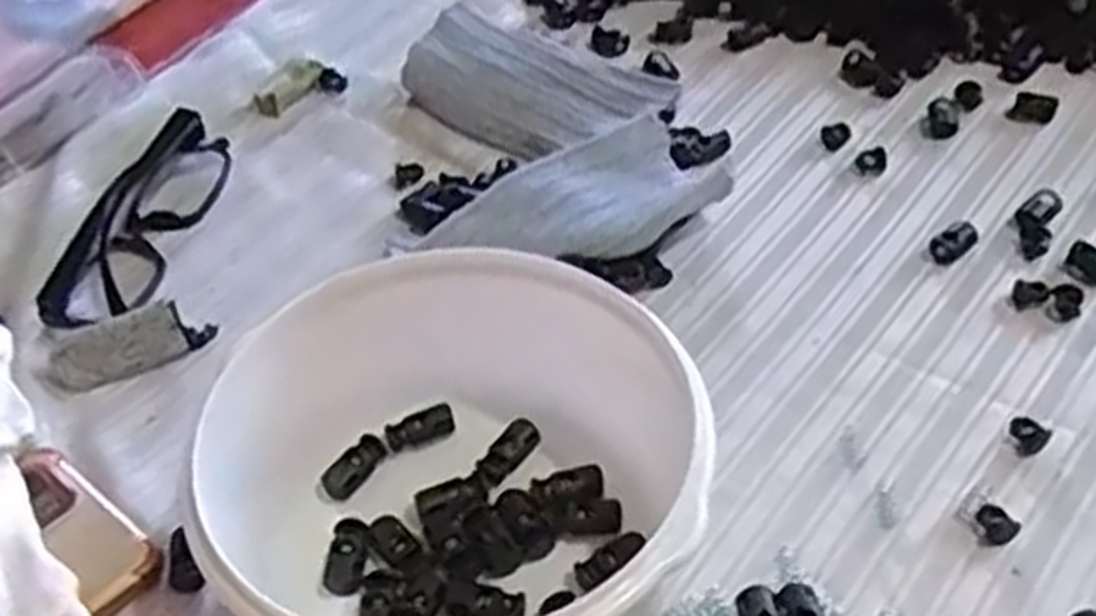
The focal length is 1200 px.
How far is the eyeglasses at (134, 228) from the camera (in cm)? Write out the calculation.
Edge pixels: (196, 111), (52, 329)
Real size ≈ 12.4 cm
Size in the image = sqrt((196 - 52)^2 + (329 - 111)^2) = 261 px
Distance = focal length * real size / size in the image = 1200 * 12.4 / 261 = 57.0 cm
